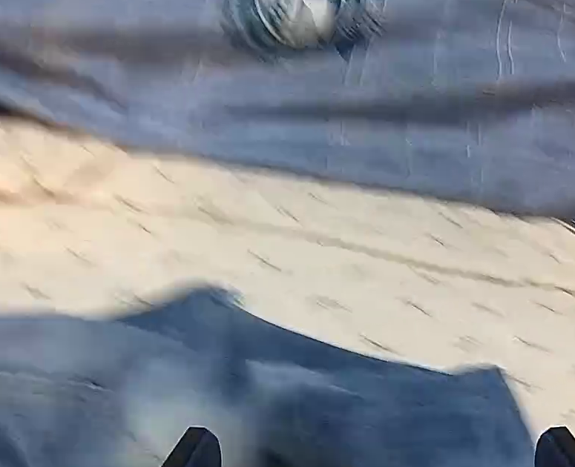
Are the camera and the point at (294, 262) separated by more than 77 centimeters? Return JSON. -> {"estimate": false}
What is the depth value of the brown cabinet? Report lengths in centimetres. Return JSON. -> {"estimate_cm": null}
Where in the image do you see a cream quilt, and how far from the camera (in centimetres)? Return JSON. -> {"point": [376, 262], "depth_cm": 37.3}
Quick one: depth of the point at (99, 207)? Report lengths in centimetres. Return JSON. -> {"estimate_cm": 35.4}
Where in the image do you see a gathered rosette, and how far from the camera (in centimetres)? Return JSON. -> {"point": [295, 9], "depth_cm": 40.3}
